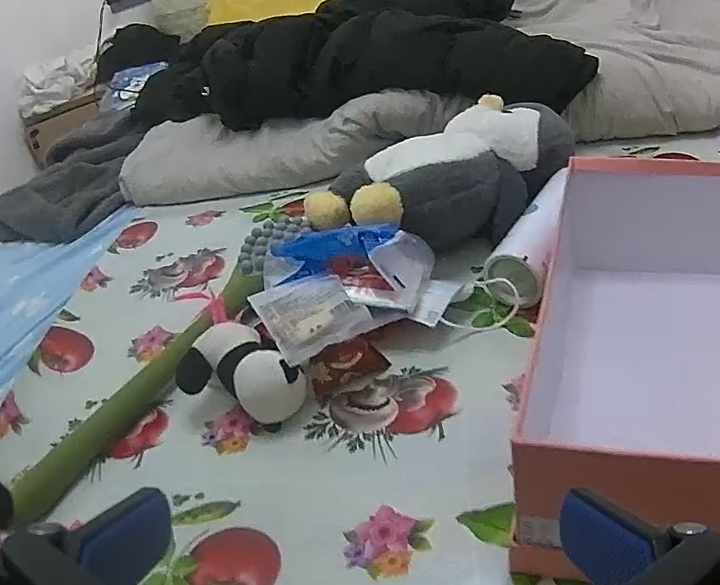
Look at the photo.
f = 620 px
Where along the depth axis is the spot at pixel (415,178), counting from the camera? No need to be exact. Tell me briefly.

The spot at pixel (415,178) appears at a camera distance of 57 centimetres.

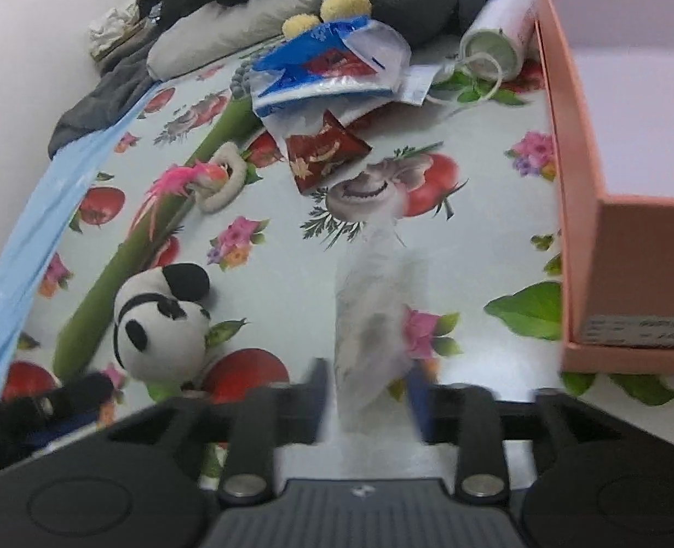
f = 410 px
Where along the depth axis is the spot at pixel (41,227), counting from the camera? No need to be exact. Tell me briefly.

The spot at pixel (41,227) appears at a camera distance of 57 centimetres.

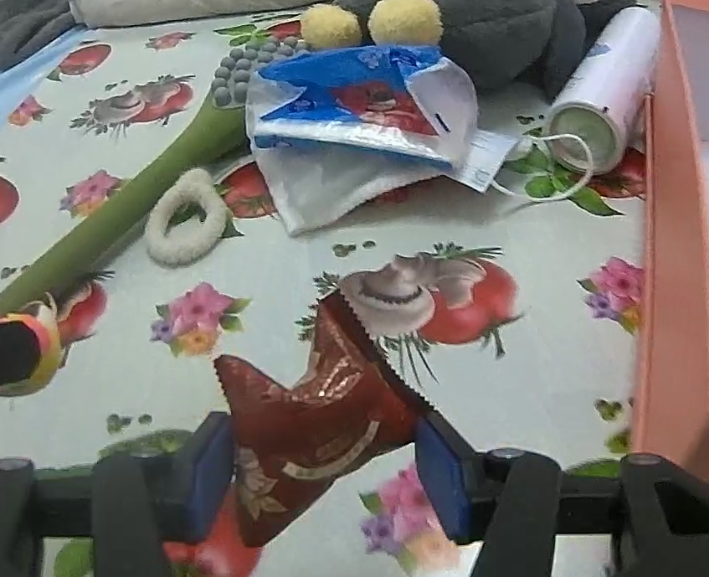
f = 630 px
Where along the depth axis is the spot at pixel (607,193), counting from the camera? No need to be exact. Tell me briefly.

The spot at pixel (607,193) appears at a camera distance of 40 centimetres.

